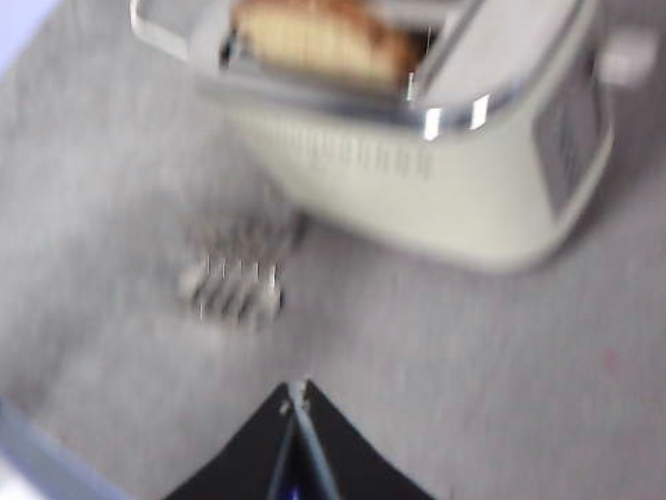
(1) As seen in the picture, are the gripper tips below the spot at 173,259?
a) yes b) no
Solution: a) yes
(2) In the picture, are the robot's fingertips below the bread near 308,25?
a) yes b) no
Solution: a) yes
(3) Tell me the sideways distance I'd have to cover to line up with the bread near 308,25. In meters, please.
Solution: 0.006 metres to the right
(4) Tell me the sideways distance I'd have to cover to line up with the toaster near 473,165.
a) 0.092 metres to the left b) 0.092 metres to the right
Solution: b) 0.092 metres to the right
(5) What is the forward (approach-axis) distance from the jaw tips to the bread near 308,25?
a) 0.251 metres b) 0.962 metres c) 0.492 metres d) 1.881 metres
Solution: a) 0.251 metres
